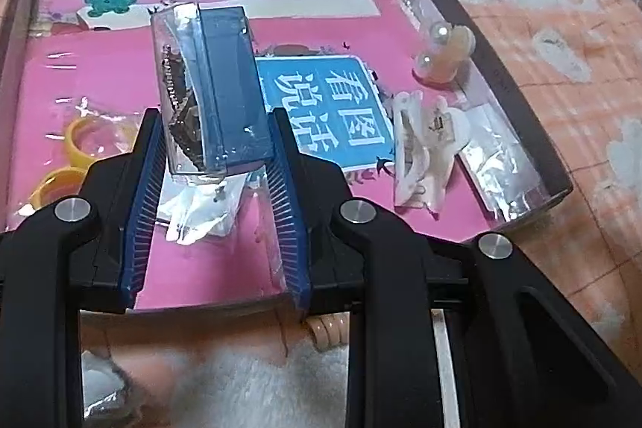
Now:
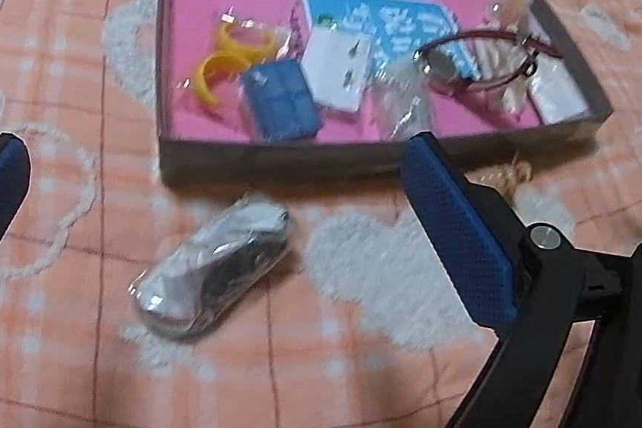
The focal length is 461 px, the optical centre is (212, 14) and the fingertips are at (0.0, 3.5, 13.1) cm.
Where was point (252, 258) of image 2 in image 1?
out of view
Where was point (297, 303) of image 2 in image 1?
out of view
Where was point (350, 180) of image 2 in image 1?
[224, 320]
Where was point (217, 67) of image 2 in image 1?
[61, 183]
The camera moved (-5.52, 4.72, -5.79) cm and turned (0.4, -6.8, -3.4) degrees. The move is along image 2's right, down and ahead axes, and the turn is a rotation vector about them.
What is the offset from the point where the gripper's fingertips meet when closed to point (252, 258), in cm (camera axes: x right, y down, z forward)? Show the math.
Match in image 1: out of view, so can't triangulate
Depth by eye ≈ 17.4 cm
Right of the camera ≈ 1.7 cm
Down from the camera ≈ 10.3 cm
Offset = (right, down, depth) - fingertips = (1.7, 10.3, 17.4) - (0.0, 3.5, 13.1) = (1.7, 6.8, 4.3) cm
Between the fingers? no
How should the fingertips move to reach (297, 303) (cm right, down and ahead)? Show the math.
Match in image 1: out of view, so can't triangulate
Depth by eye ≈ 17.8 cm
Right of the camera ≈ 3.9 cm
Down from the camera ≈ 13.3 cm
Offset = (right, down, depth) - fingertips = (3.9, 13.3, 17.8) - (0.0, 3.5, 13.1) = (3.9, 9.8, 4.7) cm
Between the fingers? no
